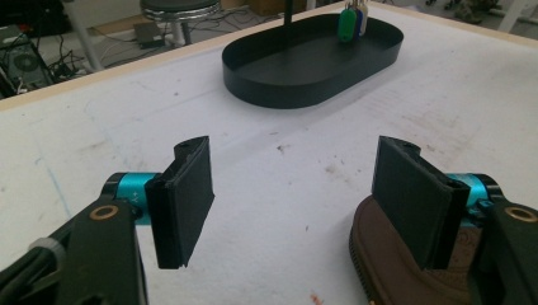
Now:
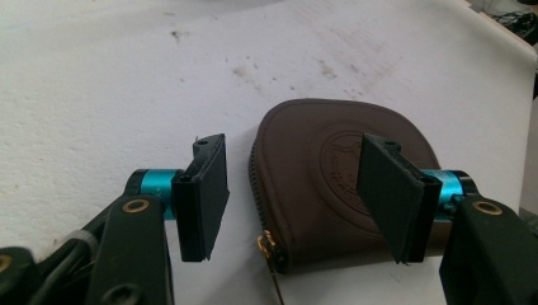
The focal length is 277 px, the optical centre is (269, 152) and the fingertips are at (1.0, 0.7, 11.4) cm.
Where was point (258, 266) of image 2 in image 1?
out of view
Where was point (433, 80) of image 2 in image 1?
[522, 144]
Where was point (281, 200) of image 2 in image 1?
[379, 274]
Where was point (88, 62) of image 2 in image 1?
[229, 180]
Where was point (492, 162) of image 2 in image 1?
out of view
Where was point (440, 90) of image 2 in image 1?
[534, 153]
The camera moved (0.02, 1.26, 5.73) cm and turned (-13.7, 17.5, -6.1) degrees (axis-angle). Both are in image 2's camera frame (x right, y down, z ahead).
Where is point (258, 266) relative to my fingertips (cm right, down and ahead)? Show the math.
Match in image 1: out of view, so can't triangulate
Depth ≈ 12.3 cm
Right of the camera = (x − centre x) × depth ÷ focal length = (258 − 269) × 12.3 ÷ 277 = -0.5 cm
Down from the camera = (y − centre y) × depth ÷ focal length = (266 − 152) × 12.3 ÷ 277 = 5.1 cm
From the fingertips = (right, down, depth) − fingertips = (-0.5, 5.1, 12.3) − (1.0, 0.7, 11.4) = (-1.5, 4.4, 0.9) cm
Would the fingertips close on that exact spot? no
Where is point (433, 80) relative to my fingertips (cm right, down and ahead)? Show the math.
Match in image 1: (522, 144)
Lens distortion: small
Corrected for the turn = (522, 144) rotated by (13.7, -17.5, 6.1) degrees = (404, 102)
Shift in x = 404 − 433 = -29 px
Pixels from centre = 404 − 269 = 135 px
Depth = (focal length × move right − pixels from centre × move ahead) ÷ shift = (277 × 0.02 − 135 × 5.73) ÷ (-29) = (5.54 − 773.55) ÷ (-29) = -768.01 ÷ (-29) = 26.5 cm
Right of the camera ≈ 15.9 cm
Down from the camera ≈ -7.0 cm
From the fingertips = (right, down, depth) − fingertips = (15.9, -7.0, 26.5) − (1.0, 0.7, 11.4) = (14.9, -7.7, 15.1) cm
Would the fingertips close on that exact spot? no
